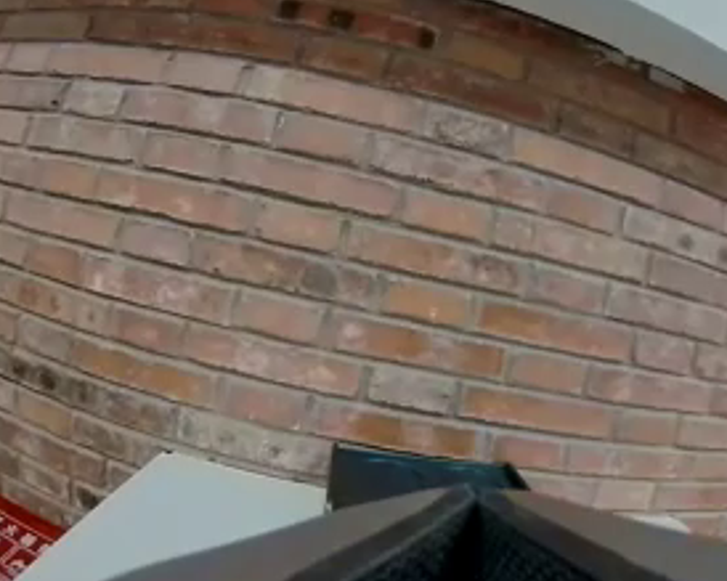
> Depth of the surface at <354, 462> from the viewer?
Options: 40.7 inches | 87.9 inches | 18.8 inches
18.8 inches
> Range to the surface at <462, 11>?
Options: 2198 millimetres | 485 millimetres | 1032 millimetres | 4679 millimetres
485 millimetres
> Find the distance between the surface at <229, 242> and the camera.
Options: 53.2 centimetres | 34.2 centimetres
53.2 centimetres
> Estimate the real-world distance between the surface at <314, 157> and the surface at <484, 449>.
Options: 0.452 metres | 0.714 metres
0.452 metres
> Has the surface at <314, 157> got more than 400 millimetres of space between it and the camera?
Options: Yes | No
Yes
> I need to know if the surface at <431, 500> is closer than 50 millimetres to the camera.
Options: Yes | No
No
